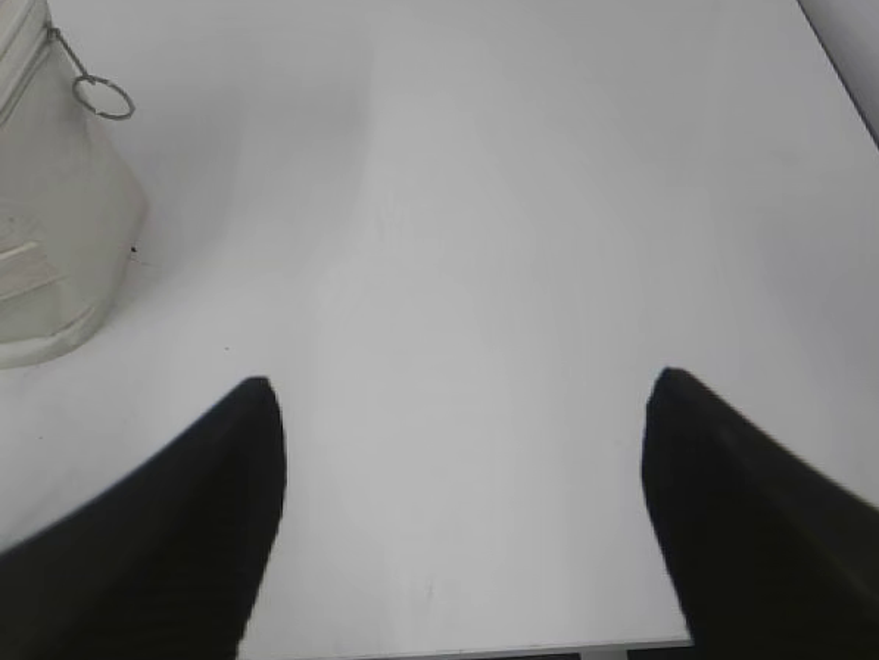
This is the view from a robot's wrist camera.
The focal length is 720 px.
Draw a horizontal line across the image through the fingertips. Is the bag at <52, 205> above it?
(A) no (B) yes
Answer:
B
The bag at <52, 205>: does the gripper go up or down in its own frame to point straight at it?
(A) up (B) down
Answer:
B
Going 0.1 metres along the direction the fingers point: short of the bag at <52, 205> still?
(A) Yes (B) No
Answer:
A
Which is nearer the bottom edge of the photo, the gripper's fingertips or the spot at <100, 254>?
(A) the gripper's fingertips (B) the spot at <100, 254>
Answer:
A
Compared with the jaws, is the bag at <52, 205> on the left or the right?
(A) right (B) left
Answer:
B
